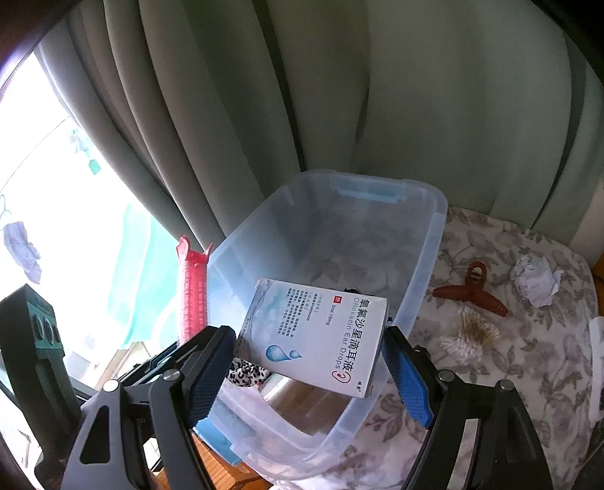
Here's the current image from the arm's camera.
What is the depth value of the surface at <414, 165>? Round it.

15 in

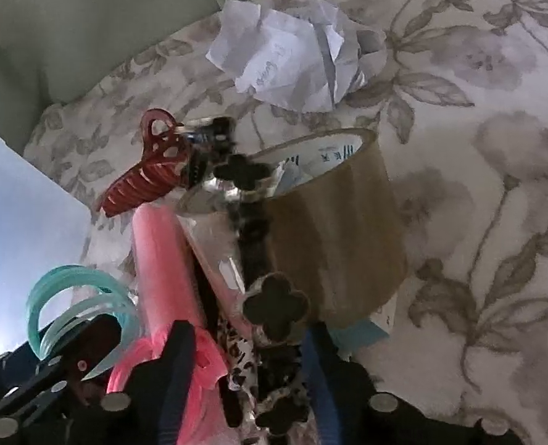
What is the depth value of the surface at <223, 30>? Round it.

7 in

